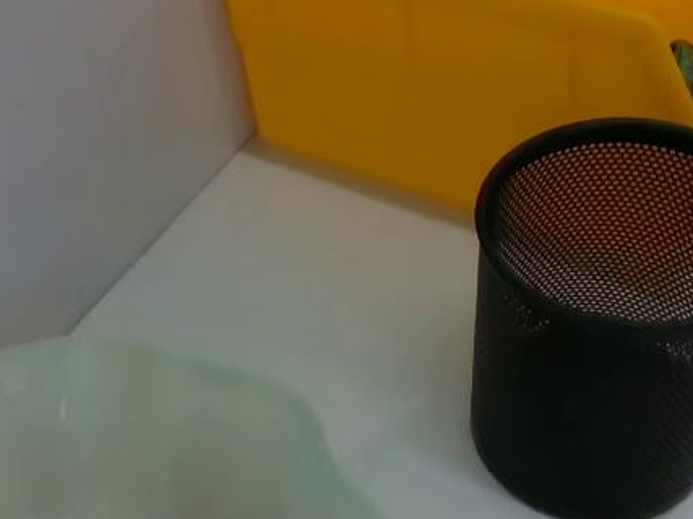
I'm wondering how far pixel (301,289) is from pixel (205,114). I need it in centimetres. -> Roughly 9.4 centimetres
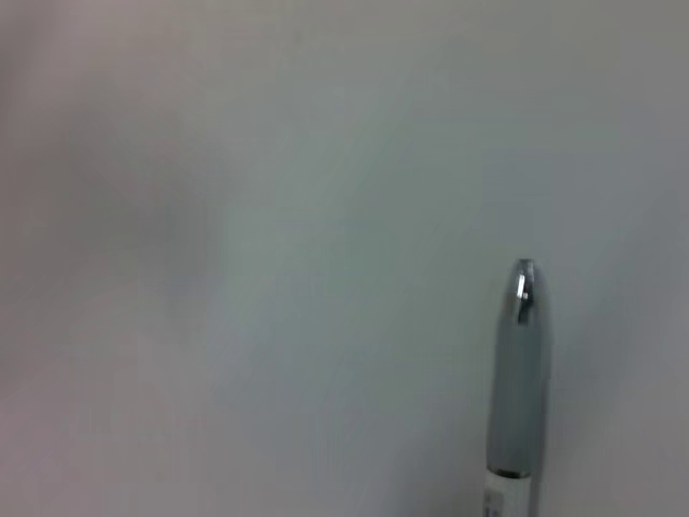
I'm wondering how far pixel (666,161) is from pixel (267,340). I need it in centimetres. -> Roughly 11.6 centimetres
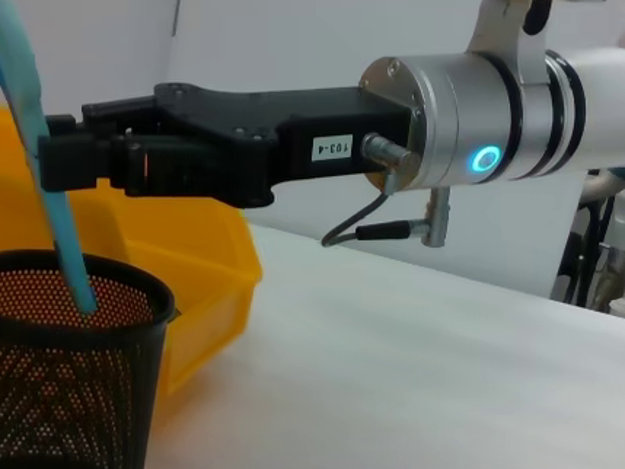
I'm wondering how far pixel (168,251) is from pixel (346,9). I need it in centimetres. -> Roughly 36.7 centimetres
